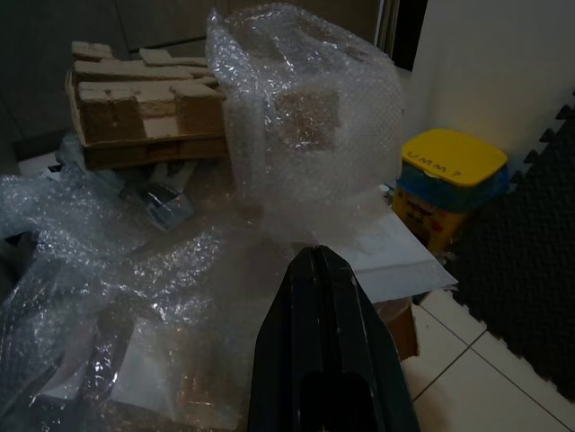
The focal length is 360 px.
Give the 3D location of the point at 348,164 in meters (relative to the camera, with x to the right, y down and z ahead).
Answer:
(0.082, -0.076, 0.518)

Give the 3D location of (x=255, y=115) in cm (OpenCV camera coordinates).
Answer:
(-3.9, -11.2, 39.7)

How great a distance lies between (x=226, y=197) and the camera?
461mm

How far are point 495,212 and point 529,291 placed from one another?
190mm

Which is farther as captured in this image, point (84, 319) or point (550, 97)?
point (550, 97)

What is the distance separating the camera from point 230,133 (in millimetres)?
386

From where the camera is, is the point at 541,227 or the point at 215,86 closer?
the point at 215,86

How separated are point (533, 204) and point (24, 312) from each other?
3.094ft

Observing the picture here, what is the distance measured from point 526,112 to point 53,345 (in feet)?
3.334

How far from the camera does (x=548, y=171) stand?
788 mm

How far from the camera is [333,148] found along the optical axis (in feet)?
1.647

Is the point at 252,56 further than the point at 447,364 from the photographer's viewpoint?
No

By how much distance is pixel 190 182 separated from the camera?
1.450 feet

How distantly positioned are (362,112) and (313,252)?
464 millimetres

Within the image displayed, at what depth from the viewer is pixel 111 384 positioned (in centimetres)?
35.4

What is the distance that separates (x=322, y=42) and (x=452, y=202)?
1.796ft

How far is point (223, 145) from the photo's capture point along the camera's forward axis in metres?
0.425

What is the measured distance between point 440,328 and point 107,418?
741 mm

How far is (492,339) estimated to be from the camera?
0.834m

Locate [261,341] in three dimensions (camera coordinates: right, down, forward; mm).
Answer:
(-7, 28, 82)

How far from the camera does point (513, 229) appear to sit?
2.707ft
